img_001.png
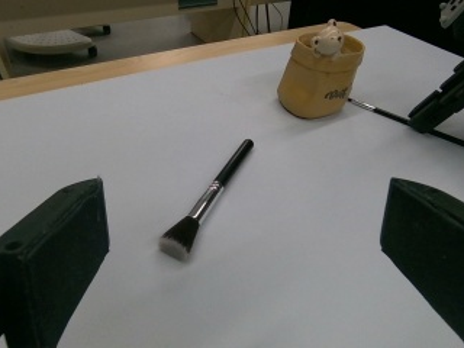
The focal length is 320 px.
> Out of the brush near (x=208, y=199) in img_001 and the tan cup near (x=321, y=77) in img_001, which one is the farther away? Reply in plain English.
Of the pair the brush near (x=208, y=199) in img_001 and the tan cup near (x=321, y=77) in img_001, the one farther out is the tan cup.
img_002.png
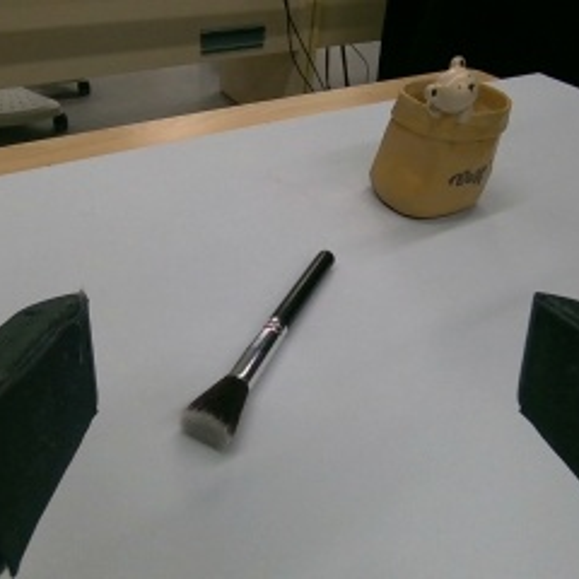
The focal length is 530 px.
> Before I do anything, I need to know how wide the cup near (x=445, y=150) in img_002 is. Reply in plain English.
Edge to edge, the cup near (x=445, y=150) in img_002 spans 74 millimetres.
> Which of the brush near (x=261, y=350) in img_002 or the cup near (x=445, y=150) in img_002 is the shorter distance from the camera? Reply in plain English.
Comparing how far the brush near (x=261, y=350) in img_002 and the cup near (x=445, y=150) in img_002 are from the camera, the nearer is the brush.
